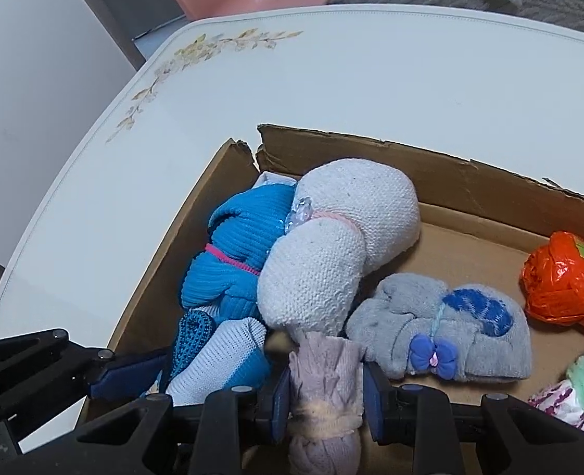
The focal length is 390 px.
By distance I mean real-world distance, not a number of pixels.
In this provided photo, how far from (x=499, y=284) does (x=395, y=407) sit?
0.102 metres

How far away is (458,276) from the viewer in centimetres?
17.0

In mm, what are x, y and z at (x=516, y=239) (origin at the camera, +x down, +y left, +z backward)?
(-2, -109, -167)

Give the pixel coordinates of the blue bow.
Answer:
(445, 358)

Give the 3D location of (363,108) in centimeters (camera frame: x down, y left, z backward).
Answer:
(-8.9, -4.6, -25.0)

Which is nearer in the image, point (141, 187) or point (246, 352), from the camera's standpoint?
point (246, 352)

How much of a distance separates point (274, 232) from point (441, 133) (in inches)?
5.18

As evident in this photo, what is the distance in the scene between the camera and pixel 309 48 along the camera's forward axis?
0.310 metres

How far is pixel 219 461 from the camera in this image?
0.205 feet

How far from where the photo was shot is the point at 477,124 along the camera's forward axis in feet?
0.717

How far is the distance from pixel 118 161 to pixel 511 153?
29.3 cm

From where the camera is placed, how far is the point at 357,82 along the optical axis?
0.878 feet

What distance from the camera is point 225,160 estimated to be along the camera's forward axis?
0.198 meters

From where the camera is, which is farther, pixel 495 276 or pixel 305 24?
pixel 305 24

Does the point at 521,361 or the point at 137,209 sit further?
the point at 137,209

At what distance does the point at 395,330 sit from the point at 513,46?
0.271 metres

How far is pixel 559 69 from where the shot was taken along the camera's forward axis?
23.1 centimetres

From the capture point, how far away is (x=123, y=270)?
0.233m

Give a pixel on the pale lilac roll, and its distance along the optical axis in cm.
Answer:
(326, 380), 12.1 cm
